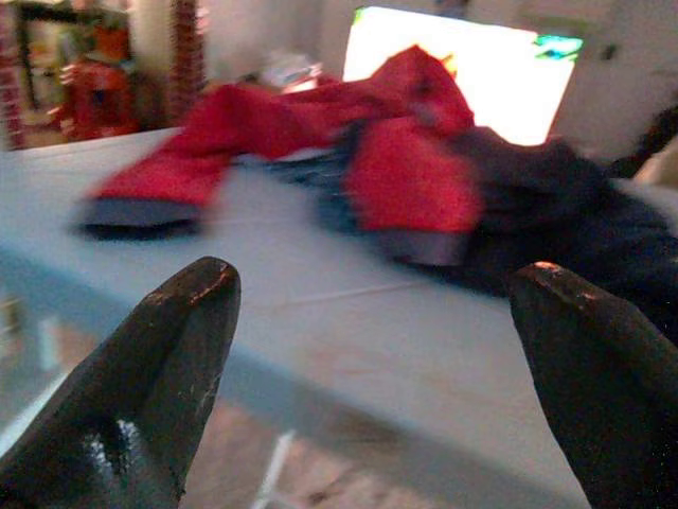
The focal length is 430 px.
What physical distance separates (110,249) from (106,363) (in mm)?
220

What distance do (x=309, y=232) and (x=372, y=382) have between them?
0.143 m

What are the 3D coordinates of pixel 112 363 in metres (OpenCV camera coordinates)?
(-0.033, 0.017, 0.062)

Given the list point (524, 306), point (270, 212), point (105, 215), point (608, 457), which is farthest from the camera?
point (270, 212)

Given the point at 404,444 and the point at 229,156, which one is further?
the point at 229,156

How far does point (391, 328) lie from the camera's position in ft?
0.730

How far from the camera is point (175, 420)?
0.223 ft

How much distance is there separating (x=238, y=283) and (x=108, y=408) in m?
0.043

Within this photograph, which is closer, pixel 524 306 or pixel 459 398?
pixel 524 306

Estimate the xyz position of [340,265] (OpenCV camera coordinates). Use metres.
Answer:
(0.001, 0.010, 0.271)

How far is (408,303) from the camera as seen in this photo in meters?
0.245

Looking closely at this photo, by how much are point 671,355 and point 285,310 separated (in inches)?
7.00

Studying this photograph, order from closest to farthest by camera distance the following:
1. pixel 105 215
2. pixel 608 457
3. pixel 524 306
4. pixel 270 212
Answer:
pixel 608 457 → pixel 524 306 → pixel 105 215 → pixel 270 212

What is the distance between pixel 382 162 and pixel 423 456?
19.2cm

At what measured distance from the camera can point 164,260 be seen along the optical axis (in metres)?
0.251

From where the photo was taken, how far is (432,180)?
0.277 metres

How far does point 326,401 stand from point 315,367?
0.016m

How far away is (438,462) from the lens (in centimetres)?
16.9

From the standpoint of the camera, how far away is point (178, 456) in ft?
0.230

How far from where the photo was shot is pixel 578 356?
2.94 inches

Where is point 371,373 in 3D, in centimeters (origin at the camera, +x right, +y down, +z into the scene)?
(1.4, 5.6, 19.2)

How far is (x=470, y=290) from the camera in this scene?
10.54 inches

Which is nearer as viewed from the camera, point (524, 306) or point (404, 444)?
point (524, 306)
